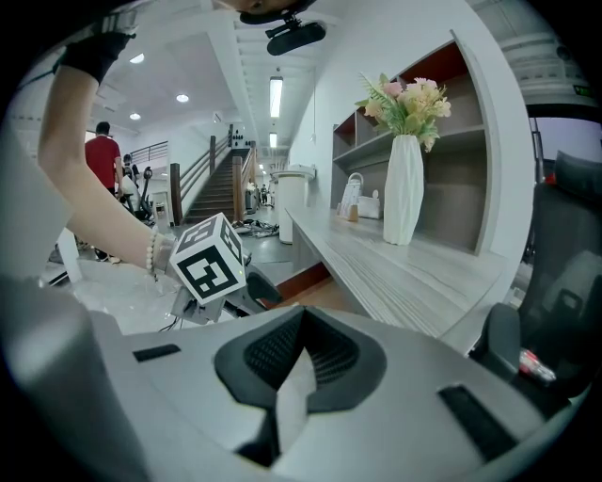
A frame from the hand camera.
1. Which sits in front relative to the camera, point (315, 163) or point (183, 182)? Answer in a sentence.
Between point (315, 163) and point (183, 182), the lens is nearest to point (315, 163).
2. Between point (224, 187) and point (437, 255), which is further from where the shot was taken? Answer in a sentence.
Out of point (437, 255) and point (224, 187), the one further from the camera is point (224, 187).
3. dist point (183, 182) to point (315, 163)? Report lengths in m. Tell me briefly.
Straight-line distance, point (183, 182) to point (315, 163): 3.11 m.
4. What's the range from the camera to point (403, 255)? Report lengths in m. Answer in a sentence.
The picture puts point (403, 255) at a depth of 0.20 m.
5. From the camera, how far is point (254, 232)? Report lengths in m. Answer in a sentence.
From the viewpoint of this photo, point (254, 232) is 1.82 m away.
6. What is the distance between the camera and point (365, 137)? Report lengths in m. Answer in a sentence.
In camera coordinates, point (365, 137) has a depth of 0.60 m.
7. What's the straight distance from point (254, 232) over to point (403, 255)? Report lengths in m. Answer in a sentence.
The direct distance between point (254, 232) and point (403, 255) works out to 1.82 m.
